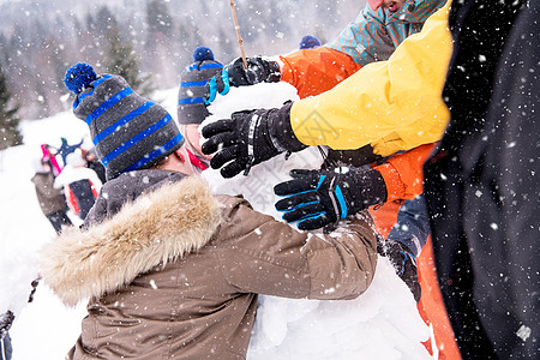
[request] Tell which of the black glove @ column 328, row 196 and the blue striped knit hat @ column 121, row 121 is physically bigger.
[reply] The blue striped knit hat
[request] Compared to 6 centimeters, is the black glove @ column 328, row 196 wider?
[reply] Yes
[request] Tell me: the black glove @ column 328, row 196 or the blue striped knit hat @ column 121, row 121, which is nearer the camera?
[reply] The black glove
